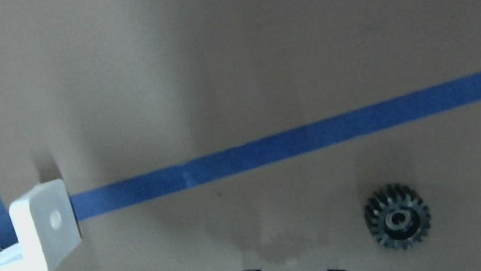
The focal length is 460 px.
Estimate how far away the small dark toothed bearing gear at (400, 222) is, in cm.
16.5
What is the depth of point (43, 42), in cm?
15.3
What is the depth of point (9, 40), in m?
0.153
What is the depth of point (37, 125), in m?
0.160
